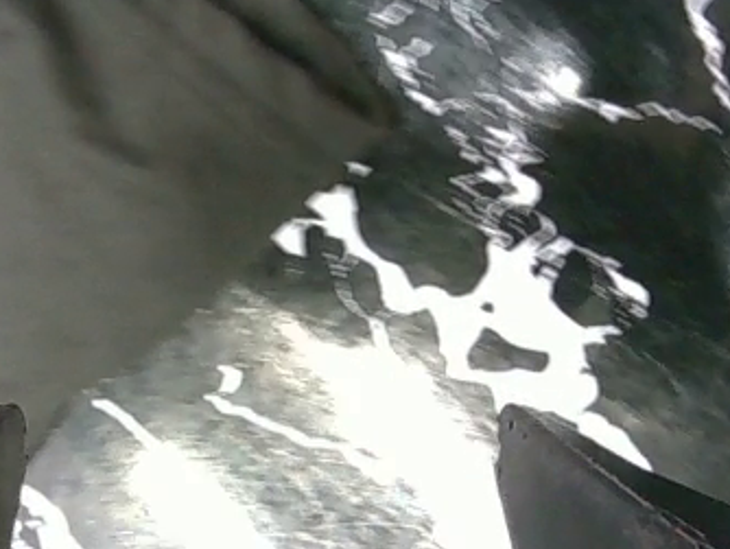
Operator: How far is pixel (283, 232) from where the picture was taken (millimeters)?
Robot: 183
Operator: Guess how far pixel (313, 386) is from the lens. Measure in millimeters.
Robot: 192
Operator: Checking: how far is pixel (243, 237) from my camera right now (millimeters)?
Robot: 181
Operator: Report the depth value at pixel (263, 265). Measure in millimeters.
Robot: 188
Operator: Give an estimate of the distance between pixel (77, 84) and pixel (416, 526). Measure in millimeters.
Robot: 123
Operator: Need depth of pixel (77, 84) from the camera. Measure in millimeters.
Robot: 182
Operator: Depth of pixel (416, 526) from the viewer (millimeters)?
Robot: 194
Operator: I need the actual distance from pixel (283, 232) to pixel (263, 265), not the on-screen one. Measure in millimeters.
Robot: 9
